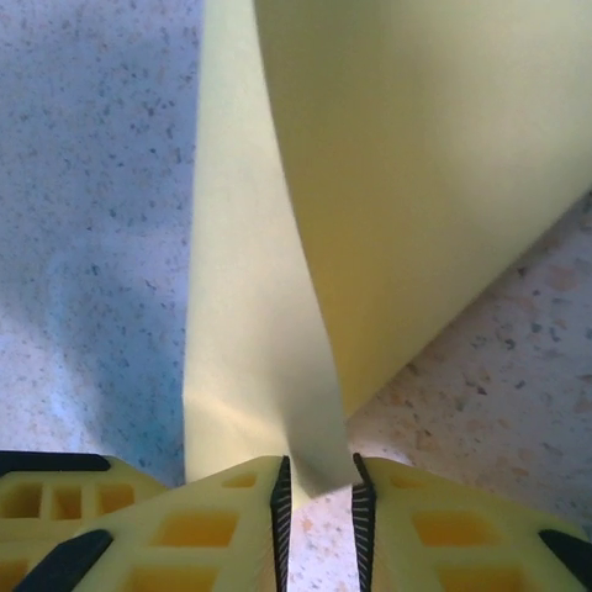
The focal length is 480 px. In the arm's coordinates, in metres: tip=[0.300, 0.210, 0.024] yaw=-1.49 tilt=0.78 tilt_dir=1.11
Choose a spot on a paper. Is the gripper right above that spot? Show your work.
Paper: at (391, 147)
Spot straight below the gripper: (336, 473)
Offset right in the picture ≈ 0.011 m
Offset up in the picture ≈ 0.062 m
Picture right, in the arm's axes = (cos(yaw), sin(yaw)) = (cos(-1.49), sin(-1.49)) = (0.081, -0.997)
Picture up, in the arm's axes = (-sin(yaw), cos(yaw)) = (0.997, 0.081)
Move = offset right × picture right + offset up × picture up = 0.011 × (0.081, -0.997) + 0.062 × (0.997, 0.081) = (0.063, -0.006) m
Goal = tip + move = (0.300, 0.210) + (0.063, -0.006) = (0.363, 0.204) m
Distance to move = √(0.063² + (-0.006)²) = 0.063 m
Lined up (within 0.02 m)? 0.063 ≥ 0.02, so no
